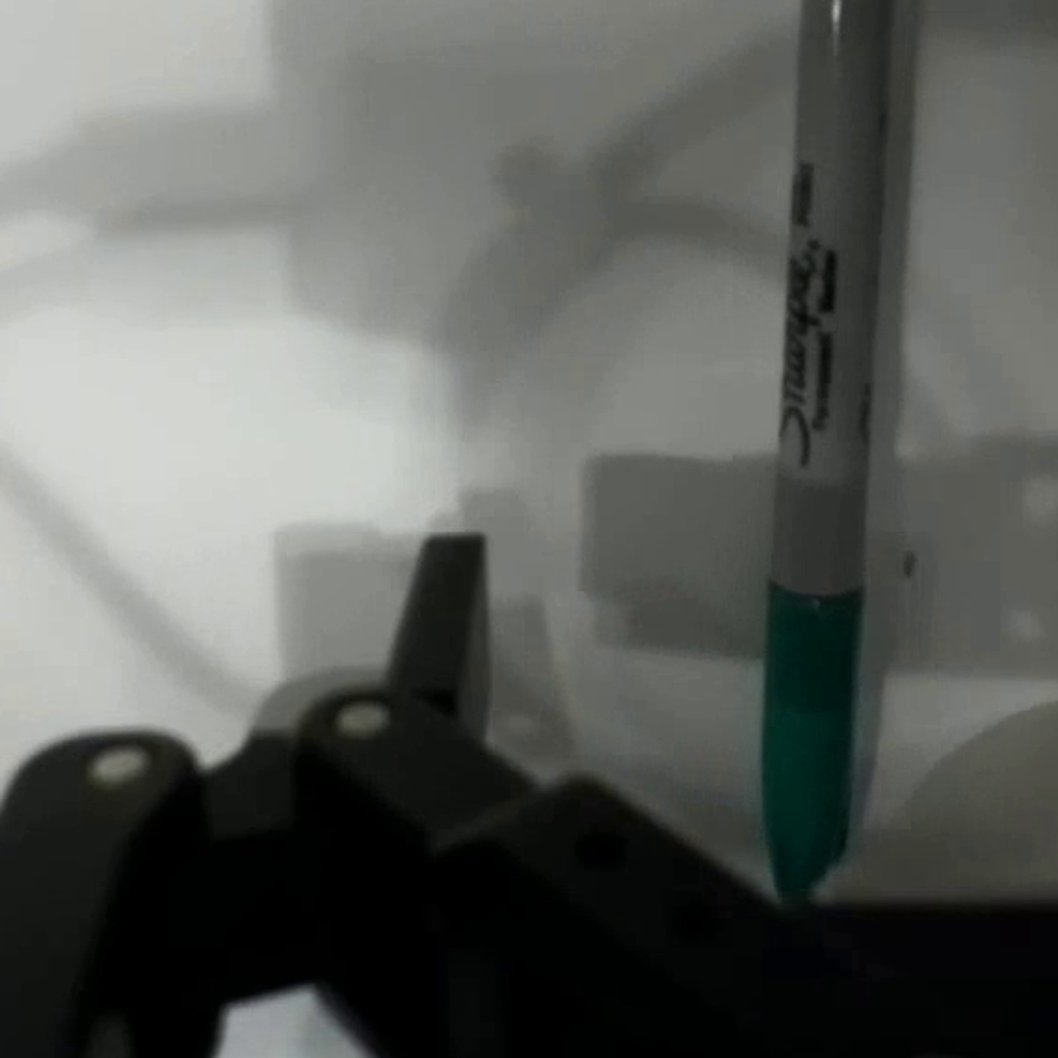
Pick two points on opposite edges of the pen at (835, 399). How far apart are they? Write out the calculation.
Physical span ≈ 1.2 cm
Edges: (781, 396), (870, 401)
Span in pixels = sqrt((870 - 781)^2 + (401 - 396)^2) = 89 px
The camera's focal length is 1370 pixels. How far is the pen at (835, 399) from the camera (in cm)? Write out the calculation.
Depth = focal length * physical span / span in pixels = 1370 * 1.2 / 89 = 18.5 cm
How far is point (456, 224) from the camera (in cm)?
18.1
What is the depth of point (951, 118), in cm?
18.0
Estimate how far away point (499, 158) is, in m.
0.18
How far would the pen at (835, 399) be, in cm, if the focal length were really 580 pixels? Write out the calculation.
Depth = focal length * physical span / span in pixels = 580 * 1.2 / 89 = 7.8 cm
